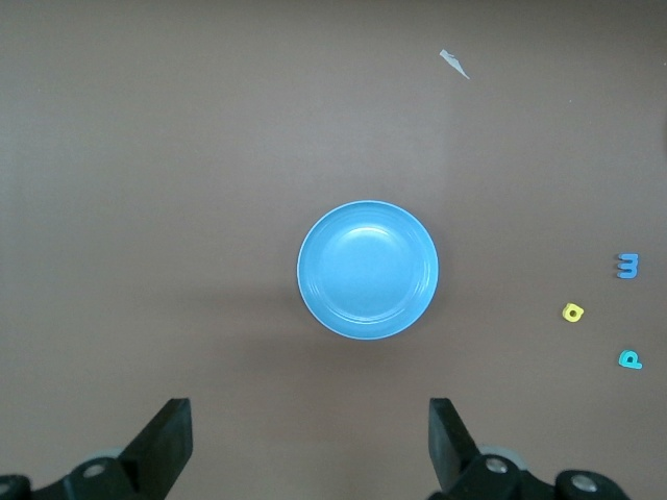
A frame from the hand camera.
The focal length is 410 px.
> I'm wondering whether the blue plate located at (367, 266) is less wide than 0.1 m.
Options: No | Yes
No
